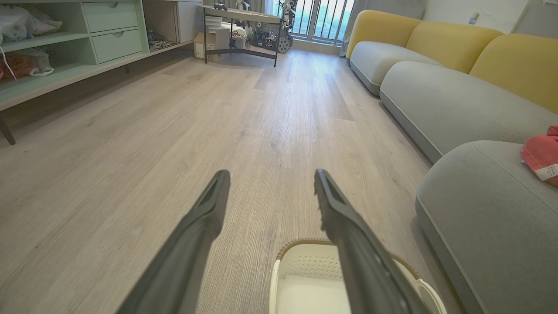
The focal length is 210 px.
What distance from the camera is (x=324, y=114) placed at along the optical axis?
1427 millimetres

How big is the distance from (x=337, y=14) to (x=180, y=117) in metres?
3.33

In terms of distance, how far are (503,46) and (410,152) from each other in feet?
3.35

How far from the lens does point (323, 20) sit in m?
3.44

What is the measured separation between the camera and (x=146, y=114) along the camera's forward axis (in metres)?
1.13

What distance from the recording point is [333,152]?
1.04 metres

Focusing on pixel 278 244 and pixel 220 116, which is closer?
pixel 278 244

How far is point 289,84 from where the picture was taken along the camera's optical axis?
1851 mm

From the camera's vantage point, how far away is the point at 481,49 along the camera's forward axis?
1485mm

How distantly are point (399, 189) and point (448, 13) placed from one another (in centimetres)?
261.5

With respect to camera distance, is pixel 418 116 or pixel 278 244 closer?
pixel 278 244

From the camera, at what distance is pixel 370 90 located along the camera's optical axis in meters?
1.87

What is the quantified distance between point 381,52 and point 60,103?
7.467 ft

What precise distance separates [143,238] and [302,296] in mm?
444

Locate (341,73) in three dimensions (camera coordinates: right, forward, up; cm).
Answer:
(74.1, 244.7, 87.6)

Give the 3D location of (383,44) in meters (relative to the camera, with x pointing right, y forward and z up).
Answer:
(1.140, 2.245, 1.120)

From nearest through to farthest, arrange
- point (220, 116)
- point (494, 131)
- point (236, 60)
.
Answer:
point (494, 131) → point (220, 116) → point (236, 60)

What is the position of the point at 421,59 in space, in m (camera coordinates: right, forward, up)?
(1.149, 1.657, 0.712)

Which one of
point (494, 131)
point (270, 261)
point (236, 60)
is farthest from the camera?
point (236, 60)

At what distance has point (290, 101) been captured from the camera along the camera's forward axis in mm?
1539

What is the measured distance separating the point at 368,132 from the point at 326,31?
2917 millimetres

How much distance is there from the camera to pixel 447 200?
548 millimetres

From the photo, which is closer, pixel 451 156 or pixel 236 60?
pixel 451 156
